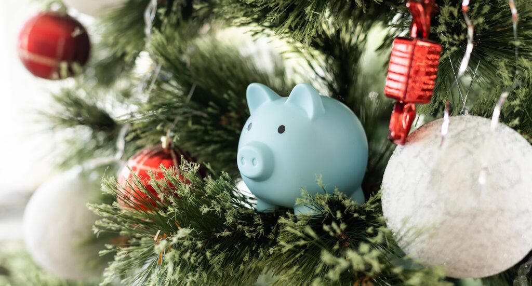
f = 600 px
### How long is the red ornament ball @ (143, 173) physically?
6.2 cm

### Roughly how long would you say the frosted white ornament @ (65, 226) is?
9.8 cm

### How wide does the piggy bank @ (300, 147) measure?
9.0 cm

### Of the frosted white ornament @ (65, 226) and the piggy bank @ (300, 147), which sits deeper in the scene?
the frosted white ornament

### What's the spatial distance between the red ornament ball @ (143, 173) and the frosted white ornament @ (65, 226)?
12.9 cm

